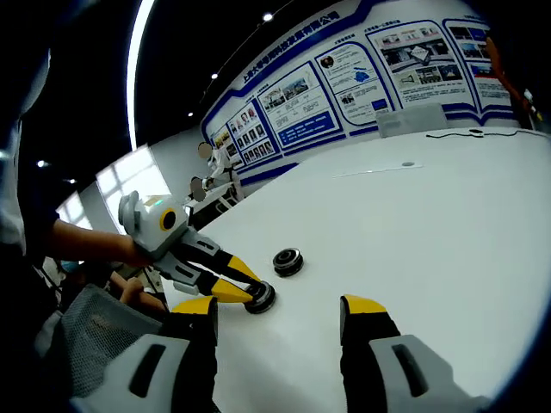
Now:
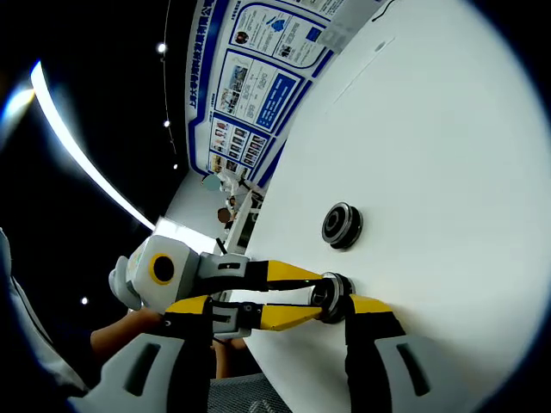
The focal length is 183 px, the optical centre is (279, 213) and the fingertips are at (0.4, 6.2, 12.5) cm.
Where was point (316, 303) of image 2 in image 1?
[250, 293]
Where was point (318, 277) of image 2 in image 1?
[258, 280]
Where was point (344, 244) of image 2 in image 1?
[283, 273]
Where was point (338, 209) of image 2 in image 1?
[292, 251]
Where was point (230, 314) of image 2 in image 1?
[193, 273]
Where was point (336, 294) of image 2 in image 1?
[265, 295]
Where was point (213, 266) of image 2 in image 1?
[194, 239]
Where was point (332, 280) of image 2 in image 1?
[266, 286]
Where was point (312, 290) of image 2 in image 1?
[249, 286]
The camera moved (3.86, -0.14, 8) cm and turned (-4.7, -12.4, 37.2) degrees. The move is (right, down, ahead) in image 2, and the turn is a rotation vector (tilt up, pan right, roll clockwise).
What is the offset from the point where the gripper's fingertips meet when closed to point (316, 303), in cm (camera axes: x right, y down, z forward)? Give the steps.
Same point in image 1: (250, 293)
Lens distortion: small
With the camera's turn undone = (250, 293) rotated by (4.7, 12.4, -37.2) degrees = (336, 267)
Parallax in y = 267 - 303 = -36 px
Pixels from centre = 267 - 213 = 54 px
Depth = (focal length * move down - pixels from centre * move ahead) / parallax = (183 * (-0.14) - 54 * 8) / (-36) = (-25.62 - 432) / (-36) = -457.62 / (-36) = 12.7 cm
Right of the camera ≈ 2.9 cm
Down from the camera ≈ 7.0 cm
From the fingertips = (right, down, depth) - fingertips = (2.9, 7.0, 12.7) - (0.4, 6.2, 12.5) = (2.5, 0.8, 0.2) cm
Between the fingers? maybe
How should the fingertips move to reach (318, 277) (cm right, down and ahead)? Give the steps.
Same point in image 1: (258, 280)
Lens distortion: small
With the camera's turn undone = (258, 280) rotated by (4.7, 12.4, -37.2) degrees = (335, 252)
Parallax in y = 252 - 277 = -25 px
Pixels from centre = 252 - 213 = 39 px
Depth = (focal length * move down - pixels from centre * move ahead) / parallax = (183 * (-0.14) - 39 * 8) / (-25) = (-25.62 - 312) / (-25) = -337.62 / (-25) = 13.5 cm
Right of the camera ≈ 3.1 cm
Down from the camera ≈ 5.1 cm
From the fingertips = (right, down, depth) - fingertips = (3.1, 5.1, 13.5) - (0.4, 6.2, 12.5) = (2.7, -1.1, 1.0) cm
Between the fingers? maybe
